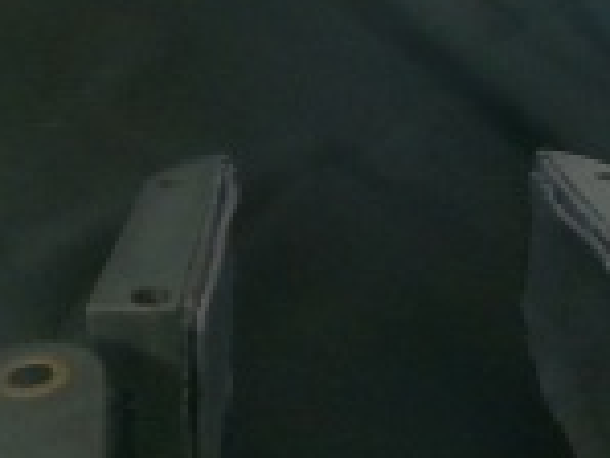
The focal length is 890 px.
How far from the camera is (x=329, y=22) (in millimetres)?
172

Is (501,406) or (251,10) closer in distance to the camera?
(501,406)

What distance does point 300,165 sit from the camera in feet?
0.533

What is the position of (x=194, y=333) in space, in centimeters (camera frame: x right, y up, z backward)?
(-0.9, -0.8, -7.2)

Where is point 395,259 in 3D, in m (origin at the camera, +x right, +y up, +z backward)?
(0.015, -0.005, -0.151)

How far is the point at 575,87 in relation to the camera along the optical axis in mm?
165

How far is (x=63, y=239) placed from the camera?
0.511ft

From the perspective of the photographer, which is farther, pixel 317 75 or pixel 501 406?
pixel 317 75

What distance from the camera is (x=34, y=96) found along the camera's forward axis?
0.168 meters

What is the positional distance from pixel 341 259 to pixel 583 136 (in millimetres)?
51

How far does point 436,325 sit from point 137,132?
0.216ft

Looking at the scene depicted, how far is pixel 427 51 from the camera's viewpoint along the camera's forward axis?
0.168 m

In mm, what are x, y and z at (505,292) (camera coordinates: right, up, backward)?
(33, -10, -146)

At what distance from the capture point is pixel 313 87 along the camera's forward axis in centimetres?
16.7

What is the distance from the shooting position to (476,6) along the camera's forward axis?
0.561 feet

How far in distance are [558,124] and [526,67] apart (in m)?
0.013

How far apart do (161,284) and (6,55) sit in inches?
4.52

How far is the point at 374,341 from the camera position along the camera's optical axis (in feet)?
0.469

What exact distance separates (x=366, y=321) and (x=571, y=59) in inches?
2.59
